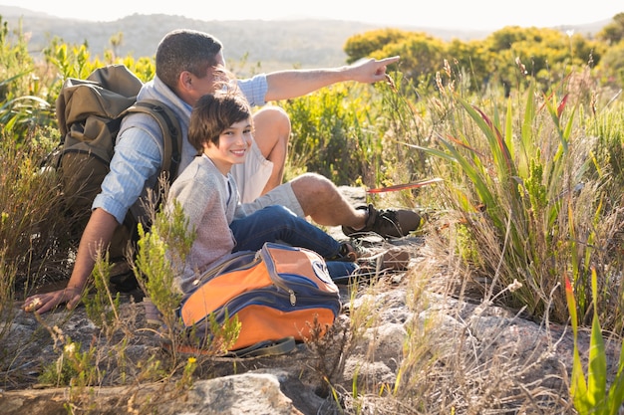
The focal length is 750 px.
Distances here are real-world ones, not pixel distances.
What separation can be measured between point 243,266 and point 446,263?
862 millimetres

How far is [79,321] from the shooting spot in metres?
3.01

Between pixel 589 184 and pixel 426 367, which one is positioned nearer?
pixel 426 367

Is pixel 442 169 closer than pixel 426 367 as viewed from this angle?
No

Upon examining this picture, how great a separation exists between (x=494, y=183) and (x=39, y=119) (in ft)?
9.93

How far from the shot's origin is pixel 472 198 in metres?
3.20

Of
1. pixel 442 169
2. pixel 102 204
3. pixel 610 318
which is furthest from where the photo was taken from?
pixel 442 169

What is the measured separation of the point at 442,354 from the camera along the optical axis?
2.32 meters

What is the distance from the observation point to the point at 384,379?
2.43 metres

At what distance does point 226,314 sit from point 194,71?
62.4 inches

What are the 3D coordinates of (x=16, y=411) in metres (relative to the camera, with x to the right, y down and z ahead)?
(-0.87, 0.60, 2.21)

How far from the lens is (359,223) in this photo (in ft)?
13.3

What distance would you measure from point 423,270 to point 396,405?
470 millimetres

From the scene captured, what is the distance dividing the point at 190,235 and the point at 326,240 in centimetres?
110

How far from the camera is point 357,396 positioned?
2.29 m

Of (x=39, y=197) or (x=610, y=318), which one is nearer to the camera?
(x=610, y=318)

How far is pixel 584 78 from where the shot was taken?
14.1ft

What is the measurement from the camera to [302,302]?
260 centimetres

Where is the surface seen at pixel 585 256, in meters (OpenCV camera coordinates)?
(0.99, 0.18, 2.69)

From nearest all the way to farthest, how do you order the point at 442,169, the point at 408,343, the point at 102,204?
the point at 408,343
the point at 102,204
the point at 442,169

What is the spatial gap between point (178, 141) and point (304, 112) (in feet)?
11.5

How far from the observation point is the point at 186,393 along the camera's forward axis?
2158 millimetres

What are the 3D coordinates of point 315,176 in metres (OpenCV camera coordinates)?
(0.02, -0.16, 3.75)
